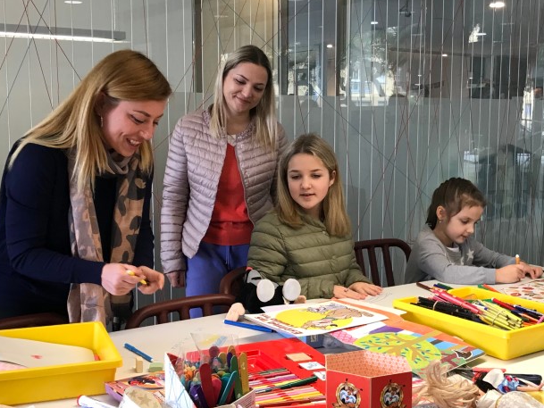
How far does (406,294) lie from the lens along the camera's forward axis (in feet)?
6.57

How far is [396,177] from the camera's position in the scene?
3.55 m

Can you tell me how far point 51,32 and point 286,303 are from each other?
1482mm

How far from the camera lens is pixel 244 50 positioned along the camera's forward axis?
238cm

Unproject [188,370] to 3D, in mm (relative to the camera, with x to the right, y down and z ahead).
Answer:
(-126, 252, 982)

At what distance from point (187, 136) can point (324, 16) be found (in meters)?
1.18

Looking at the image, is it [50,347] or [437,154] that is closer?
[50,347]

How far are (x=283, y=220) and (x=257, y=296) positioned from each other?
1.65 feet

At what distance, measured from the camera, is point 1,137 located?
2428 mm

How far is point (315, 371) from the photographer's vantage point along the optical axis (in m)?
1.27

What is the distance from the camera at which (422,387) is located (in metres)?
1.10

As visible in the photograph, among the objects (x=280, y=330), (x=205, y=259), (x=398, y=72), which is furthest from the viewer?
(x=398, y=72)

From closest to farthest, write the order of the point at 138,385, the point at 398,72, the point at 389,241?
the point at 138,385 → the point at 389,241 → the point at 398,72

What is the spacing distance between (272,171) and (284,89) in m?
0.79

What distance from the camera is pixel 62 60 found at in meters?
2.52

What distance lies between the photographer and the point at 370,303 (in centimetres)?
183

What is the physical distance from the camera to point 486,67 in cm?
380

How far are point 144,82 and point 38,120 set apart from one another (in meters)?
1.01

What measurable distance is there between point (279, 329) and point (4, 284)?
764 mm

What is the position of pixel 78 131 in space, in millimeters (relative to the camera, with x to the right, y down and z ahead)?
(-495, -185, 1655)

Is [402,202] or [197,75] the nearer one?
[197,75]

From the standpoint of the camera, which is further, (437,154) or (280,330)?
(437,154)

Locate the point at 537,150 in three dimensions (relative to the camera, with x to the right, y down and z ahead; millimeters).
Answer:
(1702, -344, 4138)
